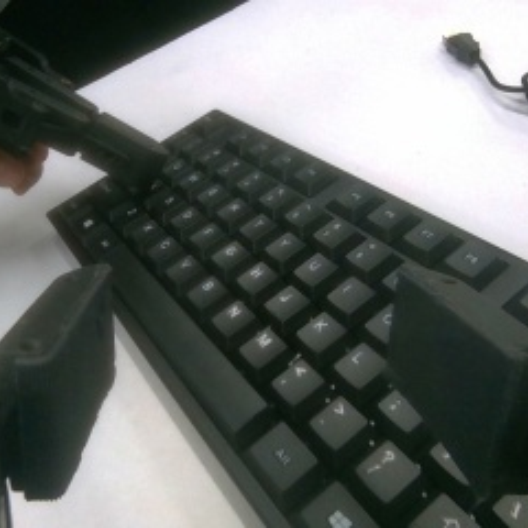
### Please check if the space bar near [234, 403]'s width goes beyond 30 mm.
No

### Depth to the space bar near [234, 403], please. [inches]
Approx. 6.4 in

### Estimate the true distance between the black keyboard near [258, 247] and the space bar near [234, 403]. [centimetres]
Approx. 7.5 cm

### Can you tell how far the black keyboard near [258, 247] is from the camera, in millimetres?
Approx. 211 mm

